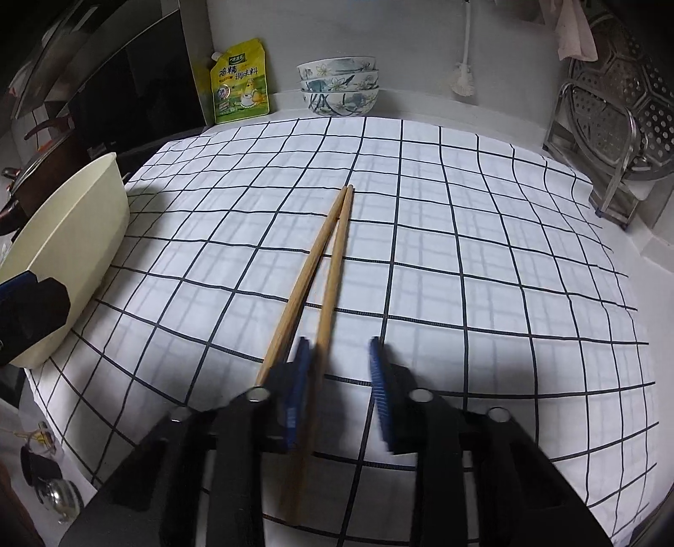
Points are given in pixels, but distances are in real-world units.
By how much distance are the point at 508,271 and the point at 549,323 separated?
48mm

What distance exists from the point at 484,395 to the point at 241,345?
13.1 cm

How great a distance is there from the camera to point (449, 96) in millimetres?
331

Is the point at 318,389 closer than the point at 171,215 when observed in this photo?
Yes

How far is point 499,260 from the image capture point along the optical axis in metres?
0.160

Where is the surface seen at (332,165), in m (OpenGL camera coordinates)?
(-0.007, 0.124, -0.242)

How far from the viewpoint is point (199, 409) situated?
0.109 metres

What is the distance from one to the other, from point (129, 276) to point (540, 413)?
0.309 m

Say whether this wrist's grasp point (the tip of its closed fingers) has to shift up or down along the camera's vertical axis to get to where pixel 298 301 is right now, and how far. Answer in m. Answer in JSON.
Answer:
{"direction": "up", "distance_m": 0.029}

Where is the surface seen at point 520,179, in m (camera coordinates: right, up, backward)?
(0.213, 0.126, -0.228)

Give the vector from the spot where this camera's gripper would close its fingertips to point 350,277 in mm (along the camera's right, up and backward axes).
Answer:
(6, 42, -27)

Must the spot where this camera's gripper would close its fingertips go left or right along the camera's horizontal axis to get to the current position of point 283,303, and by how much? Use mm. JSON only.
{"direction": "left", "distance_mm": 33}

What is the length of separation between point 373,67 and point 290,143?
16.6cm

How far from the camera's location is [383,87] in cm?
35.0

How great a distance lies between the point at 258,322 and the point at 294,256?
52mm

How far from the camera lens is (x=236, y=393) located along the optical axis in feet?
0.380

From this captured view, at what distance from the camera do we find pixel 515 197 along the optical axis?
20.8 centimetres

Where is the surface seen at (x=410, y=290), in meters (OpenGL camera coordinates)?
(0.042, -0.002, -0.149)

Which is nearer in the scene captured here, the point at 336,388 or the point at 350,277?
the point at 336,388

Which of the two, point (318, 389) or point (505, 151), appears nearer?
point (318, 389)

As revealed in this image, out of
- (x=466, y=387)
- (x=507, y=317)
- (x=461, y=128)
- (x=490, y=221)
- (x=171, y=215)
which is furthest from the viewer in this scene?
(x=461, y=128)

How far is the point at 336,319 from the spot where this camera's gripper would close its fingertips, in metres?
0.022

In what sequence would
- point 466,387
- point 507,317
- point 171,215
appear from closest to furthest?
point 466,387, point 507,317, point 171,215

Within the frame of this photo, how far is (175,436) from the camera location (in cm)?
5.3

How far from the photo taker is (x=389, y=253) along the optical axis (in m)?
0.166

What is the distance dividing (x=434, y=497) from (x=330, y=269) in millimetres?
133

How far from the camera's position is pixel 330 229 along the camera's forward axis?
180 millimetres
